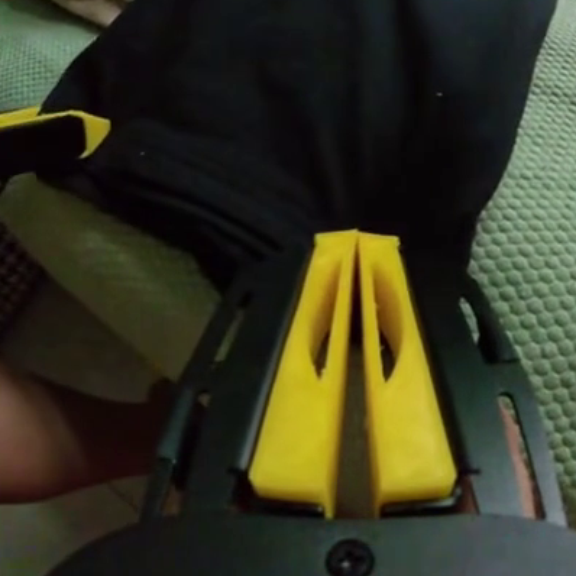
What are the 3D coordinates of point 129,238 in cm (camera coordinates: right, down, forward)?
(-10.0, -2.9, 24.7)

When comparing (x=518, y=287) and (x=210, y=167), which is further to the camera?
(x=210, y=167)

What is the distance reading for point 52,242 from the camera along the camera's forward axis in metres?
0.294

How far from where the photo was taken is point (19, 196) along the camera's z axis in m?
0.305

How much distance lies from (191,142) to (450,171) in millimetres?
152

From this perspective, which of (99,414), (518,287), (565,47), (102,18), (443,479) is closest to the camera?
(443,479)

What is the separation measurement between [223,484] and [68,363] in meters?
0.854

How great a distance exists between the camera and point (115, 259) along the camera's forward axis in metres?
0.251

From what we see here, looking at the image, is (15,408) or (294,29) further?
(15,408)

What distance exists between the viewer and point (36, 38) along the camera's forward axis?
1.114ft

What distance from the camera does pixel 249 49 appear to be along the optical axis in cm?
24.9

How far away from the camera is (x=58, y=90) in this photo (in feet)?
0.902

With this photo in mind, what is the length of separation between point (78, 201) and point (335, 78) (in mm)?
194

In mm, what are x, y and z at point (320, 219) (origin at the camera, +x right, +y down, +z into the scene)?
(17, -36, 210)

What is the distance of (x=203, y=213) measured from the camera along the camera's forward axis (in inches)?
8.50

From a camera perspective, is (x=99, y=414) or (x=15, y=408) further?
(x=99, y=414)

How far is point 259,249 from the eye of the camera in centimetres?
20.2

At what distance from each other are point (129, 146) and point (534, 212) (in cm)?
24.4

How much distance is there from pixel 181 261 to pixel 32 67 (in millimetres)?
285

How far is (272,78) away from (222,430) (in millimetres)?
229

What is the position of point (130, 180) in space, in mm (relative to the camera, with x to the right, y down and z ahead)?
(-97, -63, 235)

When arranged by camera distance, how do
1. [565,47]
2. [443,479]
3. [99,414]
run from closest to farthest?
[443,479], [565,47], [99,414]

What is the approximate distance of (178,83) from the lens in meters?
0.249
